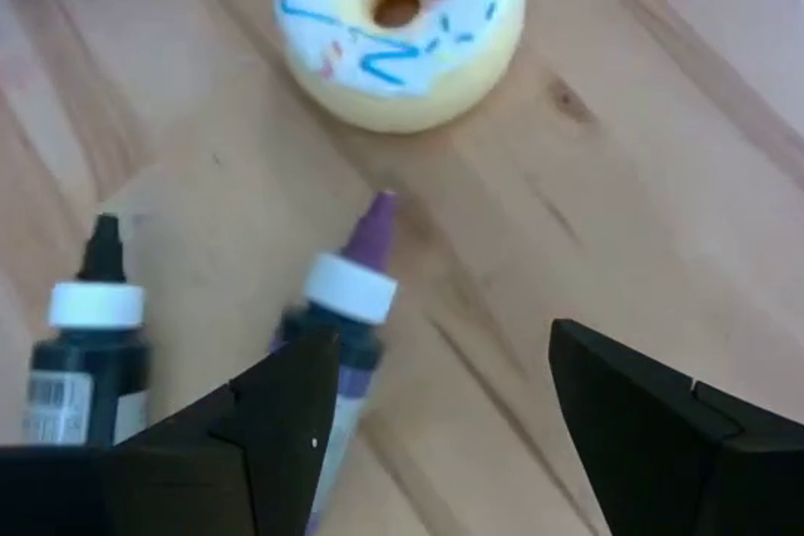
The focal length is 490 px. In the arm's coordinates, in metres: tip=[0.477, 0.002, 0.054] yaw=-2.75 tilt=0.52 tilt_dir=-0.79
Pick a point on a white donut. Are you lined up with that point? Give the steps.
White donut: pixel (401, 54)
Spot straight below the gripper: (476, 340)
Gap right in the image ~ -0.017 m
Gap up in the image ~ 0.086 m
Image right, in the arm's axes = (cos(yaw), sin(yaw)) = (cos(-2.75), sin(-2.75)) = (-0.924, -0.382)
Image up, in the arm's axes = (-sin(yaw), cos(yaw)) = (0.382, -0.924)
Move = gap right * image right + gap up * image up = -0.017 * (-0.924, -0.382) + 0.086 * (0.382, -0.924) = (0.049, -0.073) m
New position = tip + move = (0.477, 0.002) + (0.049, -0.073) = (0.526, -0.071) m
Distance to move = sqrt(0.049**2 + (-0.073)**2) = 0.088 m
Lined up (within 0.02 m)? 0.088 >= 0.02, so no
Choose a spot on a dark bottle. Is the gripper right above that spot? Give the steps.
Dark bottle: pixel (81, 350)
Spot straight below the gripper: (476, 340)
Gap right in the image ~ -0.120 m
Gap up in the image ~ -0.003 m
Image right, in the arm's axes = (cos(yaw), sin(yaw)) = (cos(-2.75), sin(-2.75)) = (-0.924, -0.382)
Image up, in the arm's axes = (-sin(yaw), cos(yaw)) = (0.382, -0.924)
Move = gap right * image right + gap up * image up = -0.120 * (-0.924, -0.382) + (-0.003) * (0.382, -0.924) = (0.110, 0.049) m
New position = tip + move = (0.477, 0.002) + (0.110, 0.049) = (0.587, 0.051) m
Distance to move = sqrt(0.110**2 + 0.049**2) = 0.120 m
Lined up (within 0.02 m)? 0.120 >= 0.02, so no
